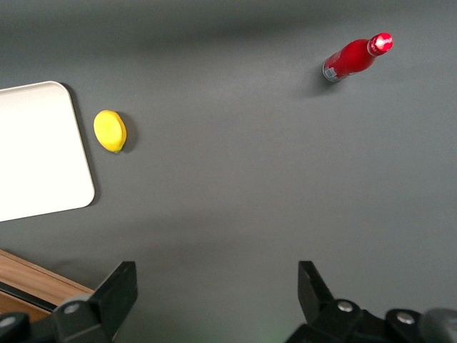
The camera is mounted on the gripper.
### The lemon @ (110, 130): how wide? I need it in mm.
~57 millimetres

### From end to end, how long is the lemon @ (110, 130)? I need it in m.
~0.085 metres

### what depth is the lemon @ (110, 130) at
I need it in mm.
~544 millimetres

